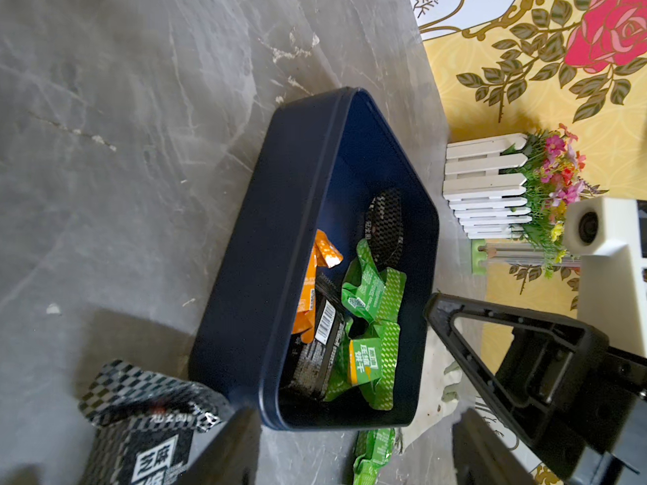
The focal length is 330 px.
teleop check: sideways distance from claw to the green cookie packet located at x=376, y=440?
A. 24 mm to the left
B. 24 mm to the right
B.

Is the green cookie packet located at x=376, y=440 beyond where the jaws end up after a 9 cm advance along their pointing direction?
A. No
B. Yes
B.

